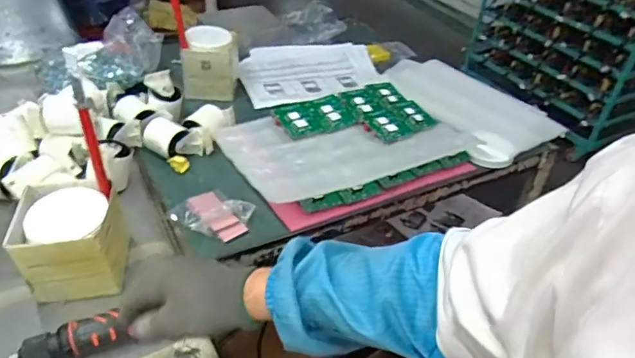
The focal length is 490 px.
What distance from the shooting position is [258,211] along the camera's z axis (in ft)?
2.505

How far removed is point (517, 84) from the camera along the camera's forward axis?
2.624 m

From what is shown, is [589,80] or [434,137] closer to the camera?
[434,137]

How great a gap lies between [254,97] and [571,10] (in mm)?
2081

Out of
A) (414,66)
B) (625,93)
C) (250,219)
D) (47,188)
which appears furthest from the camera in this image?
(625,93)

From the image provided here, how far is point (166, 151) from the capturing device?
33.61 inches

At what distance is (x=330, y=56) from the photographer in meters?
1.248

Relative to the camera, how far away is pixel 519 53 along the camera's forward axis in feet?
8.596

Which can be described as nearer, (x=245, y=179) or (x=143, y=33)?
(x=245, y=179)

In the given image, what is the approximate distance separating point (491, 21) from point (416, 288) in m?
2.645

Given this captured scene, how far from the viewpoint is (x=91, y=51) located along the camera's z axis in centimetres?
105.8

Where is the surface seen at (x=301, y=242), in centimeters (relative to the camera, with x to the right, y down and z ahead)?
(-1.5, 6.1, 47.1)

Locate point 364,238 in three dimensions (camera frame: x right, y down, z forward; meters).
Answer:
(0.107, 0.134, 1.105)

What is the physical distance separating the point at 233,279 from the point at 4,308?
347mm

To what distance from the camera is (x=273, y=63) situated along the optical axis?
124.6 cm

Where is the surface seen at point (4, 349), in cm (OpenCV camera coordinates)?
(-36.1, 19.7, 56.5)

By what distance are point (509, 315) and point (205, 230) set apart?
1.676ft

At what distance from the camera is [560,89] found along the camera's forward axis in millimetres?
2438

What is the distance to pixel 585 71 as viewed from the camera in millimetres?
2356

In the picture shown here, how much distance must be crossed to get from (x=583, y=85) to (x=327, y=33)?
1568 mm

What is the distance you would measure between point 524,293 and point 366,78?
3.312 ft

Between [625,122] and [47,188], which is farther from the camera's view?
[625,122]

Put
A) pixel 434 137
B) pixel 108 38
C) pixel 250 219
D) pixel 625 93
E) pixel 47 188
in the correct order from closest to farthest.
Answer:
1. pixel 47 188
2. pixel 250 219
3. pixel 434 137
4. pixel 108 38
5. pixel 625 93
